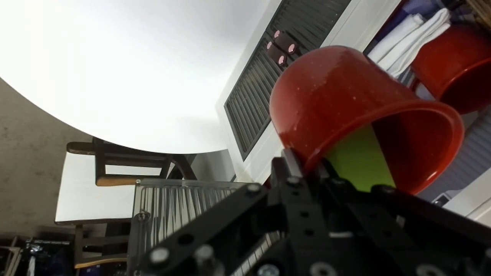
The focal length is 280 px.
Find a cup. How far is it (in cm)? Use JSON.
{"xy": [337, 92], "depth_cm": 14.9}
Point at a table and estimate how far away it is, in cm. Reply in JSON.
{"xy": [126, 72], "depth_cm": 65.5}
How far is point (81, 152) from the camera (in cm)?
109.4
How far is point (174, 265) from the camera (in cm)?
8.0
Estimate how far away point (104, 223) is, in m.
1.435
